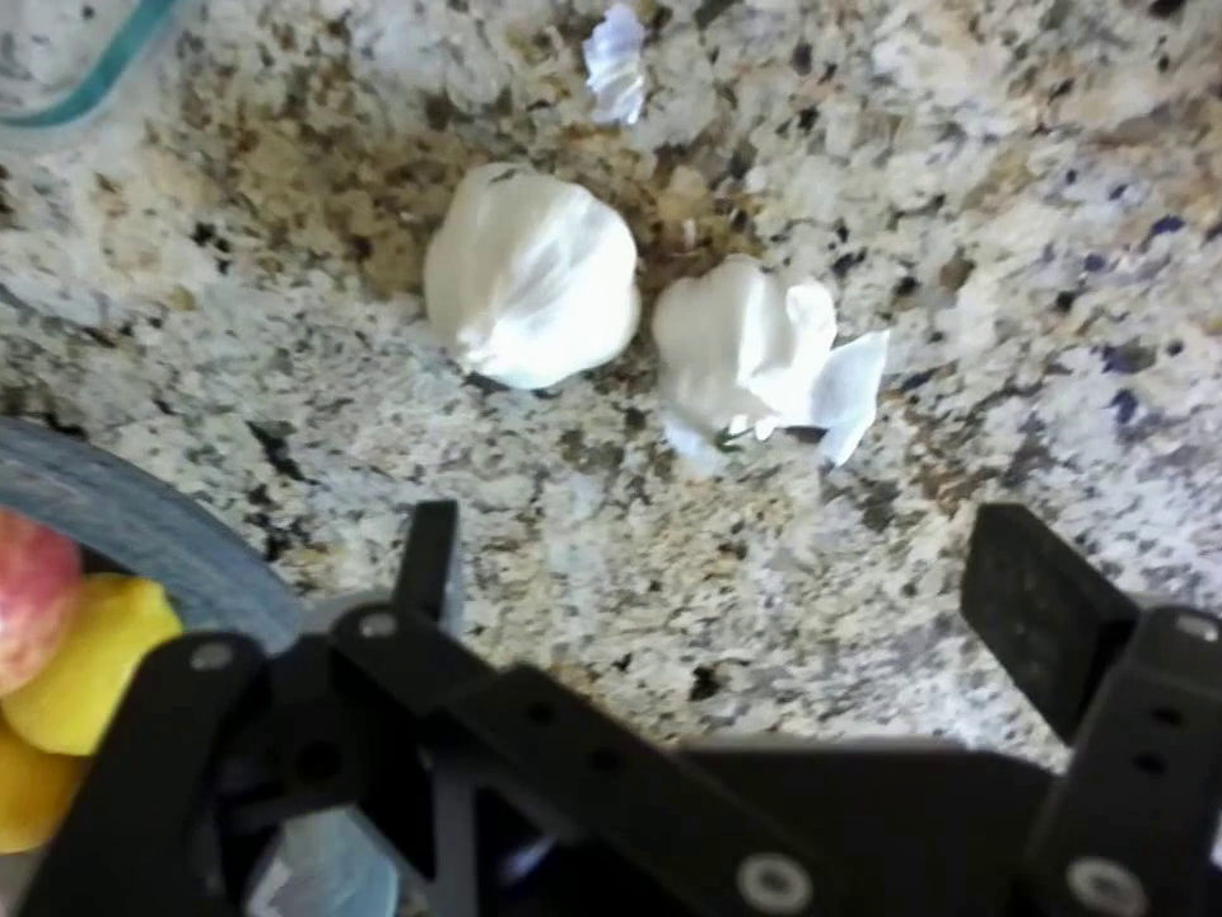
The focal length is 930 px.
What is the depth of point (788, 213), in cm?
26.0
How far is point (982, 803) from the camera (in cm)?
8.9
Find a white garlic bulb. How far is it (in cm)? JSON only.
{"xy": [530, 256], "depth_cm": 23.5}
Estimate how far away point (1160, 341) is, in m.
0.275
